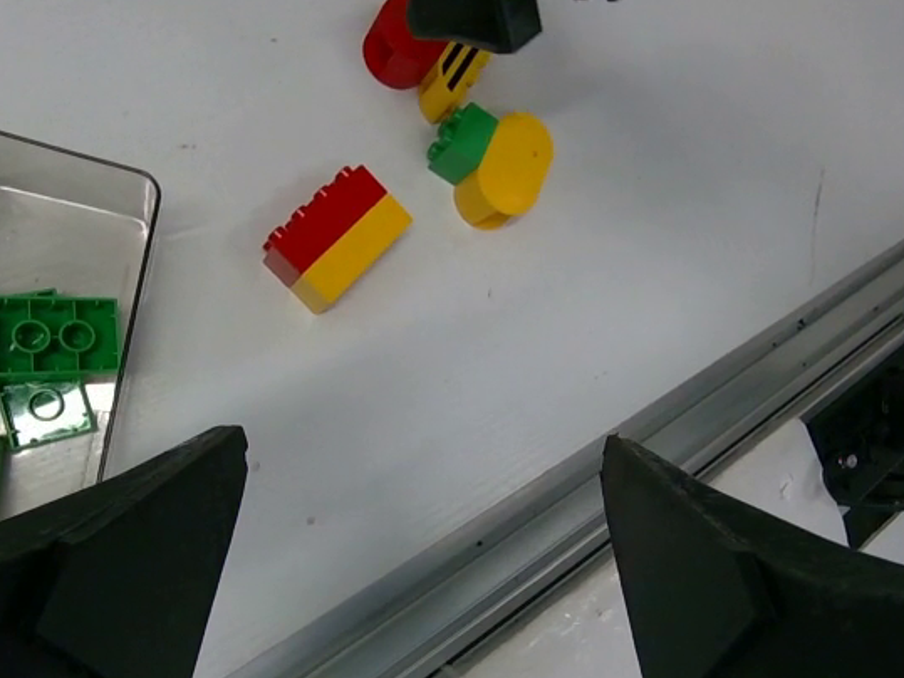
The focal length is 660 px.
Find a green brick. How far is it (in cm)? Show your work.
Pixel: (467, 133)
Edge pixels: (442, 179), (478, 107)
Apparent span = √((478 - 442)² + (179 - 107)²) = 80 px
Physical span ≈ 4.3 cm
Depth = focal length · physical span / apparent span = 660 · 4.3 / 80 = 35.5 cm
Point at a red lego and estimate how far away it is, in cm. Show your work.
Pixel: (400, 57)
Edge pixels: (379, 12), (440, 53)
Apparent span = √((440 - 379)² + (53 - 12)²) = 73 px
Physical span ≈ 3.7 cm
Depth = focal length · physical span / apparent span = 660 · 3.7 / 73 = 33.5 cm
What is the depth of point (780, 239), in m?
0.497
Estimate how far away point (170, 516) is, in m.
0.111
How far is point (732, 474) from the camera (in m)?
0.447
